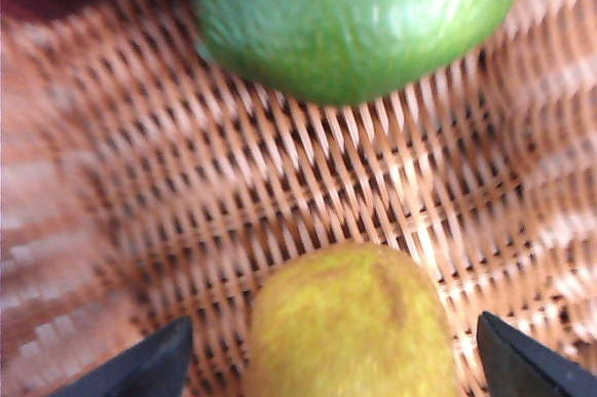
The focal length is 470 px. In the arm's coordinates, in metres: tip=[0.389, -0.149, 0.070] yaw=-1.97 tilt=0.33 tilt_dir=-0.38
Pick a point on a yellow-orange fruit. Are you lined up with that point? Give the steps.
Yellow-orange fruit: at (349, 354)
Where the gripper would land: (340, 327)
Offset right in the image ~ 0.002 m
Offset up in the image ~ -0.001 m
Image right, in the arm's axes = (cos(yaw), sin(yaw)) = (cos(-1.97), sin(-1.97)) = (-0.389, -0.921)
Image up, in the arm's axes = (-sin(yaw), cos(yaw)) = (0.921, -0.389)
Move = offset right * image right + offset up * image up = 0.002 * (-0.389, -0.921) + (-0.001) * (0.921, -0.389) = (-0.002, -0.001) m
Target = tip + move = (0.389, -0.149) + (-0.002, -0.001) = (0.387, -0.150) m
Distance to move = sqrt((-0.002)**2 + (-0.001)**2) = 0.002 m
Lined up (within 0.02 m)? 0.002 < 0.02, so yes
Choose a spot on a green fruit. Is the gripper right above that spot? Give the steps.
Green fruit: at (355, 26)
Where the gripper would land: (340, 327)
Offset right in the image ~ 0.003 m
Offset up in the image ~ 0.072 m
Image right, in the arm's axes = (cos(yaw), sin(yaw)) = (cos(-1.97), sin(-1.97)) = (-0.389, -0.921)
Image up, in the arm's axes = (-sin(yaw), cos(yaw)) = (0.921, -0.389)
Move = offset right * image right + offset up * image up = 0.003 * (-0.389, -0.921) + 0.072 * (0.921, -0.389) = (0.065, -0.031) m
Target = tip + move = (0.389, -0.149) + (0.065, -0.031) = (0.454, -0.180) m
Distance to move = sqrt(0.065**2 + (-0.031)**2) = 0.072 m
Lined up (within 0.02 m)? 0.072 >= 0.02, so no
